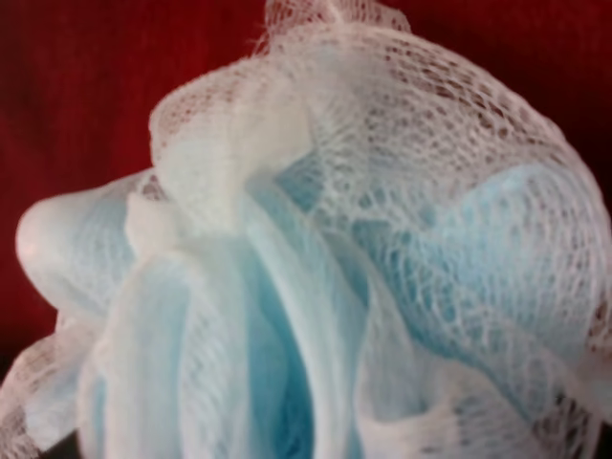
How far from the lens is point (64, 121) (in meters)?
0.147

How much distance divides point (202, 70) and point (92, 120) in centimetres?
3.1

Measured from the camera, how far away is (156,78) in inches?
5.54

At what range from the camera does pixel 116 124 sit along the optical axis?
14.6 centimetres

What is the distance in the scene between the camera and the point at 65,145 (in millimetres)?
149

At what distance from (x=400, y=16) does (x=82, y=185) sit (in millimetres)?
89

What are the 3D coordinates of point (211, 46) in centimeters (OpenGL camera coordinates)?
(-2.2, 4.3, -13.7)

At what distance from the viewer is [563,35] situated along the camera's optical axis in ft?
0.424

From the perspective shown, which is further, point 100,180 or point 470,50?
point 100,180

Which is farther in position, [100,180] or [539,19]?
[100,180]

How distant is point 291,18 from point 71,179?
0.231ft

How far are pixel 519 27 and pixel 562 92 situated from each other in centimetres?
1.8

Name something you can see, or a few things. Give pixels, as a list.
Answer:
- pouf (316, 249)

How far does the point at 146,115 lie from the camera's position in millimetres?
144

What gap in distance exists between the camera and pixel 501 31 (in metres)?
0.130

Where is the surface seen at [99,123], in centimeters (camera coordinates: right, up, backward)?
(-5.2, 2.6, -14.6)

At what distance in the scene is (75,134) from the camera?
0.485ft
